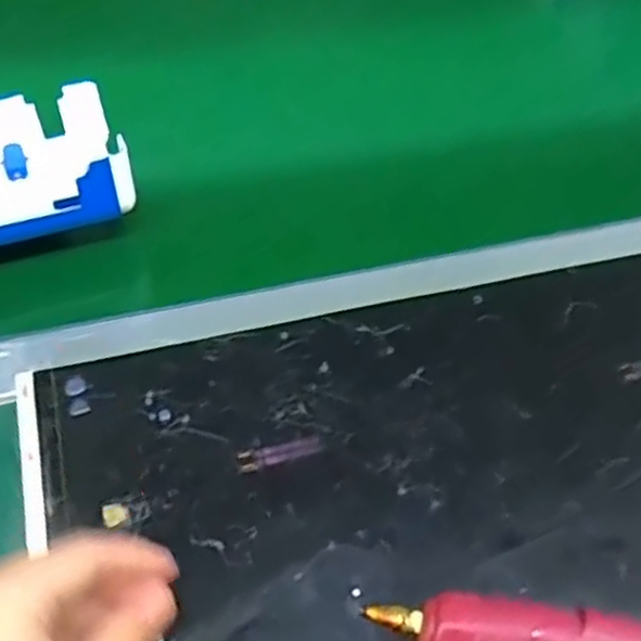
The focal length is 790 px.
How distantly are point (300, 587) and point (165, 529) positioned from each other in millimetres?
79

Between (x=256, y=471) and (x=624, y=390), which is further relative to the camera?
(x=624, y=390)

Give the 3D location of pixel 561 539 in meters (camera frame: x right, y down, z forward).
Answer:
(0.131, 0.119, 0.437)

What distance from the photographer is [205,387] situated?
48.0 centimetres

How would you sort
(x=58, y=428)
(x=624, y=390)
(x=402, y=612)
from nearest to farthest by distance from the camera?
(x=402, y=612) → (x=58, y=428) → (x=624, y=390)

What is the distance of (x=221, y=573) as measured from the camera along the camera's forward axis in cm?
42.1

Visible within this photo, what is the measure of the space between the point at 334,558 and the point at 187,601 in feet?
0.26

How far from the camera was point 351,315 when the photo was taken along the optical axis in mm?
521

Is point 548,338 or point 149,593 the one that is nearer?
point 149,593

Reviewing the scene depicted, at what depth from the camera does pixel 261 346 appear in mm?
497

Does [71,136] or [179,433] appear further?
[71,136]

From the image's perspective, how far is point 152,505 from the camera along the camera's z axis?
438mm

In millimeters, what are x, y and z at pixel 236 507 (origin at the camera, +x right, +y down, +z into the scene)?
(-46, 102, 441)

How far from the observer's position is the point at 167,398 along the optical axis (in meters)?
0.47

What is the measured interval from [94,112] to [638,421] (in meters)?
0.44

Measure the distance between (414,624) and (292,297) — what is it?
0.27 m

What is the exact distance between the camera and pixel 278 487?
17.69 inches

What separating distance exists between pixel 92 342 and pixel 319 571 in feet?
0.66

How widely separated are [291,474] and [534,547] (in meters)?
0.14

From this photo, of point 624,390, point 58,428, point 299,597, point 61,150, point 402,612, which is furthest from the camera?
point 61,150

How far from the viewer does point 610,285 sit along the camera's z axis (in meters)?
0.55

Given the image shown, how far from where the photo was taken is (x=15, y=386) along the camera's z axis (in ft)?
1.55

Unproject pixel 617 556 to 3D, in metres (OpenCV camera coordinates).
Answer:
(0.161, 0.128, 0.435)
